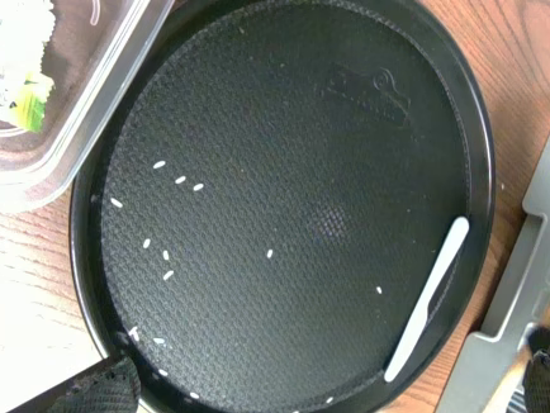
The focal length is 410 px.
To point the jaws dead-on at the yellow wrapper located at (33, 103), how much should they move horizontally and vertically in the gripper frame (cm)?
left by 13.5 cm / up by 4.2 cm
How far to the left or right of where the gripper is pointing is the white spoon located at (427, 298) (cm)?
right by 9.4 cm
Advance the TCP 5 cm along its approach direction: would it remain short of the yellow wrapper located at (33, 103)?
yes
I want to know how far the white spoon located at (427, 298) is from the camera. In cm, please.
40.4 cm
